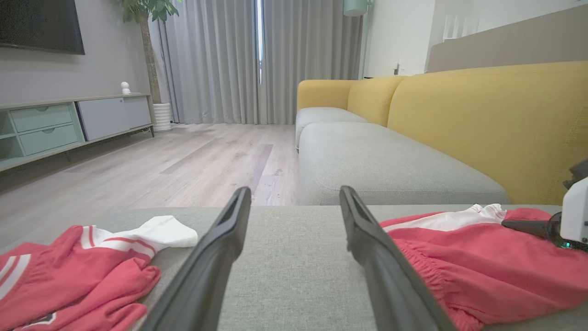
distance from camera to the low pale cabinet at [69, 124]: 1.59 m
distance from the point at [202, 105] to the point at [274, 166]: 2.44 m
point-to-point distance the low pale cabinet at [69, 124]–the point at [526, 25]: 2.76 m
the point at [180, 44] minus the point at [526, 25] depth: 2.34 m
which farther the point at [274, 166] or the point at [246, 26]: The point at [246, 26]
